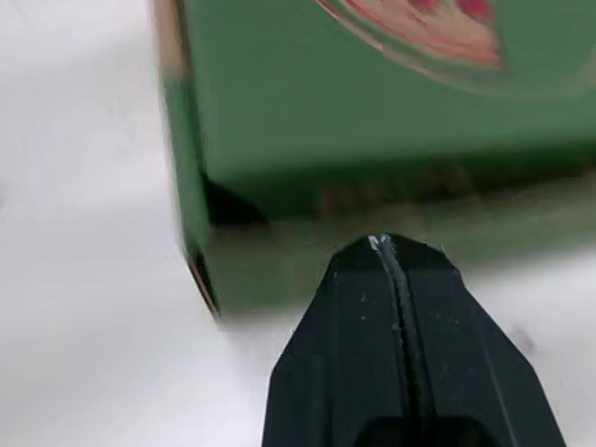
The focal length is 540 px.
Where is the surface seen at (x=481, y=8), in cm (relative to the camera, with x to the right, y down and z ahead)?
(4.1, -4.8, 11.7)

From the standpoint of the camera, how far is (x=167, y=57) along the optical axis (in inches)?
4.27

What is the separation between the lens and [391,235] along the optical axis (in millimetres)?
101

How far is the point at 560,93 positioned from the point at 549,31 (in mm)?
19

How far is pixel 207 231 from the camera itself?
103 millimetres

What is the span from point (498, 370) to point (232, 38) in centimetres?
7.4

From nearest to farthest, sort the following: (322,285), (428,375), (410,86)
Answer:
(428,375), (322,285), (410,86)

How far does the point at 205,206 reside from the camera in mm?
98

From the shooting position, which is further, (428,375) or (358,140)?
(358,140)

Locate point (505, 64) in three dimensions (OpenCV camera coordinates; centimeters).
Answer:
(4.4, -3.4, 11.1)

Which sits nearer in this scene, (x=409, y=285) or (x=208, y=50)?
(x=409, y=285)

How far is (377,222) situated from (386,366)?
2.28 inches

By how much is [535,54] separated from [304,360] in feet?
0.29

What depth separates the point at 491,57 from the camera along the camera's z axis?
111mm

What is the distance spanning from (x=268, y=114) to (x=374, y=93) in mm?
21

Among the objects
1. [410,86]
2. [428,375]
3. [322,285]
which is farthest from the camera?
[410,86]

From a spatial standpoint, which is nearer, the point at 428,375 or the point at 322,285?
the point at 428,375

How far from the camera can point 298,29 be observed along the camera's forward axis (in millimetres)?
105

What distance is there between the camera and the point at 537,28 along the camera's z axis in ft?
0.39

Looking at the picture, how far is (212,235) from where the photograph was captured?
105 mm

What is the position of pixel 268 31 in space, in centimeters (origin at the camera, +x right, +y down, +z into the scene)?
(-0.6, -3.7, 10.4)

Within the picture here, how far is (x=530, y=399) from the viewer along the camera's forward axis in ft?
0.20
